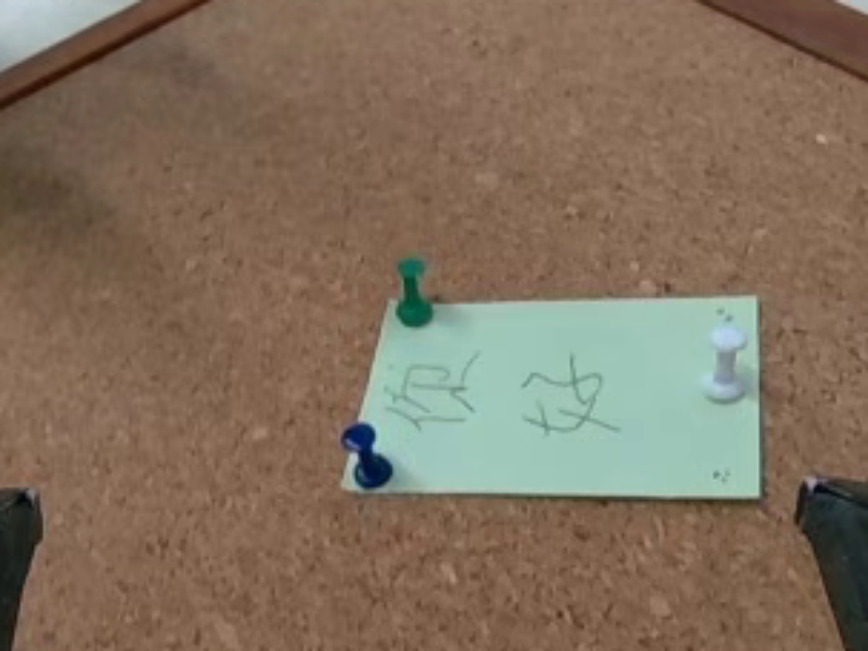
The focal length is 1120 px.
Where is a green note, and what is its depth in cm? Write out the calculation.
Location: (568, 397)
Edges: (368, 398), (757, 398)
Size in pixels = 757 − 368 = 389 px
Actual size ≈ 7.5 cm
Depth = focal length × actual size ÷ size in pixels = 1120 × 7.5 ÷ 389 = 21.6 cm
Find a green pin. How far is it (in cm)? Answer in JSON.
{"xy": [408, 285], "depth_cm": 23.8}
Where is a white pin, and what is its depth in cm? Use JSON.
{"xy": [726, 357], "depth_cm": 20.5}
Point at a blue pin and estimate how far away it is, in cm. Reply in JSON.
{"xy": [368, 463], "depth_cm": 21.5}
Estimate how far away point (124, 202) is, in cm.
30.2
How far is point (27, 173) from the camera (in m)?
0.32
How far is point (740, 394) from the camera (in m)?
0.21
